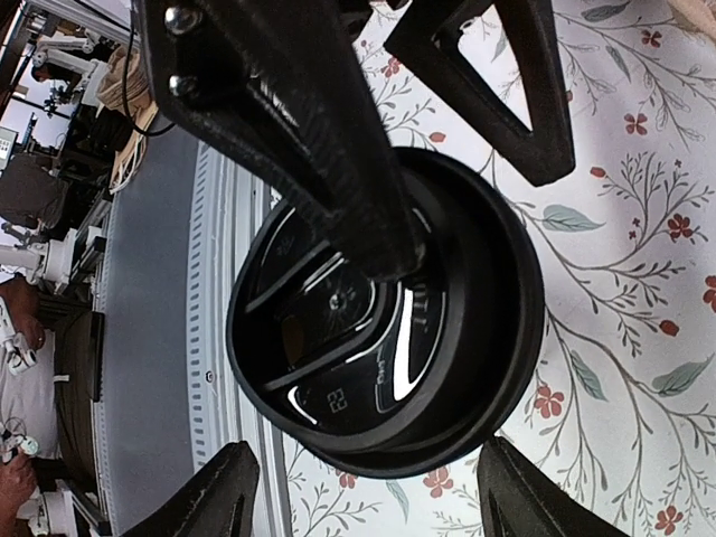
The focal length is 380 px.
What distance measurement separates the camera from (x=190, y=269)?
378mm

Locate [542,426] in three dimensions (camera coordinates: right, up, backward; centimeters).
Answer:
(8.7, -7.6, -15.6)

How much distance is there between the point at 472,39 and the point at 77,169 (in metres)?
3.56

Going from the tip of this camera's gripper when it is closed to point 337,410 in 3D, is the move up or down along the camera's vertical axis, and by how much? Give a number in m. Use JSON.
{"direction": "up", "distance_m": 0.020}

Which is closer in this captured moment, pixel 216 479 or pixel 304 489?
pixel 216 479

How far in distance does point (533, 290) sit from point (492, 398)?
0.02 metres

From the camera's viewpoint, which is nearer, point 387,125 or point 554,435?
point 554,435

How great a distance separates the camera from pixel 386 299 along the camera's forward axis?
0.261ft

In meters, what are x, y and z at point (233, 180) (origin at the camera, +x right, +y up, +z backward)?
(-0.127, 0.086, -0.363)

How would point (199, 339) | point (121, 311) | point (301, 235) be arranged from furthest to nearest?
point (121, 311)
point (199, 339)
point (301, 235)

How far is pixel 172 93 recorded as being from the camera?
0.243 feet

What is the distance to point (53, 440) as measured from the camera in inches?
26.08

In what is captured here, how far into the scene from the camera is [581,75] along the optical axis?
17.2 cm

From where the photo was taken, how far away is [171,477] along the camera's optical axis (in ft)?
1.12

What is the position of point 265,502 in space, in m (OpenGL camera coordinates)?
(-0.073, -0.185, -0.253)

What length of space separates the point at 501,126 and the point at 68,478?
116.7 cm

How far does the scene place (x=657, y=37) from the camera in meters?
0.14

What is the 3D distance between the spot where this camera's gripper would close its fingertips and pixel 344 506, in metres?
0.16

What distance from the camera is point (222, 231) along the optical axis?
0.35 meters

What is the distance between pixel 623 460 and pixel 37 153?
3.73m

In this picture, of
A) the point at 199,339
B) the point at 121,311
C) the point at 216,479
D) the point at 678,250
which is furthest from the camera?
the point at 121,311

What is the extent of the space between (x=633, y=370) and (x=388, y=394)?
0.434ft

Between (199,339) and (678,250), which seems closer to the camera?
(678,250)

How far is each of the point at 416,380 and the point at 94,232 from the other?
86.4 centimetres

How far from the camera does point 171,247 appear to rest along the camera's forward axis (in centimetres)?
42.1

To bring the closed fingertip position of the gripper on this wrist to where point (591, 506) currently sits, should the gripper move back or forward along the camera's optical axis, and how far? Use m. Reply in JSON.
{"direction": "forward", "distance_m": 0.037}

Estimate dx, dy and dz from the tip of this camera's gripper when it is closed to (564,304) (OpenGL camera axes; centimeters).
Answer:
(9.5, 3.4, -6.9)
